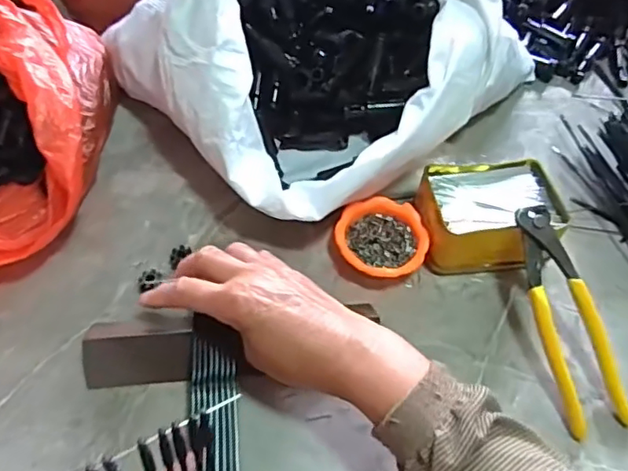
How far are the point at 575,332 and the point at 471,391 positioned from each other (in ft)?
0.578

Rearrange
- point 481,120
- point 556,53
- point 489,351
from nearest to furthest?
point 489,351 < point 481,120 < point 556,53

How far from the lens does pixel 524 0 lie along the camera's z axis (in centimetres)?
72.2

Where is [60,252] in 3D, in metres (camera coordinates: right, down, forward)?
(-0.218, 0.011, 0.503)

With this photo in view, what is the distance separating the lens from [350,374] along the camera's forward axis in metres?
0.367

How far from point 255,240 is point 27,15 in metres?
0.329

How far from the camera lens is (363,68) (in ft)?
1.788

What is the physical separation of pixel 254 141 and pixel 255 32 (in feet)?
0.382

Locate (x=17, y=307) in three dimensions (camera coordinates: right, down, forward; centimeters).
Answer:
(-23.7, 5.4, 47.3)

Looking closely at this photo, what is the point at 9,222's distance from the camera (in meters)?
0.506

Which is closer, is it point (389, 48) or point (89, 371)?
point (89, 371)

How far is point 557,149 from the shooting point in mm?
614

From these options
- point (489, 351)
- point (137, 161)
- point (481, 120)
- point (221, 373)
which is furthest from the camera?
point (481, 120)

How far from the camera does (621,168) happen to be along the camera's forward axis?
1.889 feet

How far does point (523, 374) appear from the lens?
471mm

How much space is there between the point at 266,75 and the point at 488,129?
251 mm

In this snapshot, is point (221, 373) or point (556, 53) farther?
point (556, 53)

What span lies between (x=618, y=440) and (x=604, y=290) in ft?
0.421

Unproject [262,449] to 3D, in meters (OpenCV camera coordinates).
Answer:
(-0.035, 0.141, 0.418)

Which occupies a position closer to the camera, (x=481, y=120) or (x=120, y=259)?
(x=120, y=259)

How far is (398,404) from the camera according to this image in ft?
1.161

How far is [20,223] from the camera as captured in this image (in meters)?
0.505

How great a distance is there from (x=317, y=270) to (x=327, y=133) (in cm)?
14.6
